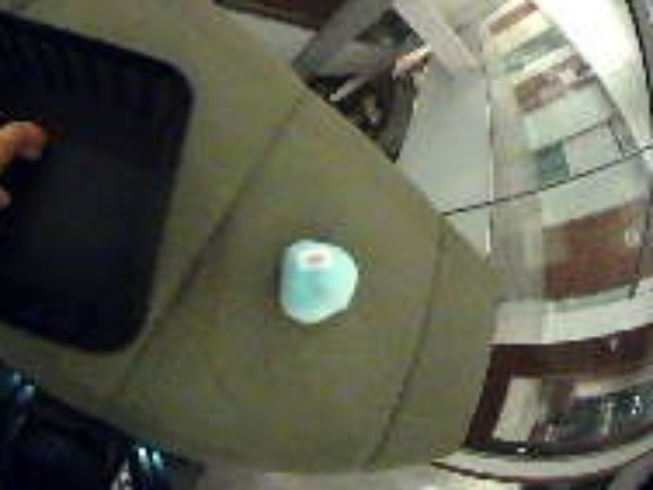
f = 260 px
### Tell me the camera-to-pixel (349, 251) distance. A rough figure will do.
544mm

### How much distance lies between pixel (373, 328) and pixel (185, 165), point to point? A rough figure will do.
487mm

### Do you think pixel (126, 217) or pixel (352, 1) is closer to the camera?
pixel (126, 217)

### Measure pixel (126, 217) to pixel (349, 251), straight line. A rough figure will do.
403mm

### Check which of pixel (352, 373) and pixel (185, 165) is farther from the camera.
pixel (352, 373)

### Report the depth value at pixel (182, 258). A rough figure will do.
349mm

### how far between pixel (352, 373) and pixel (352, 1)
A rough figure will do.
5040mm

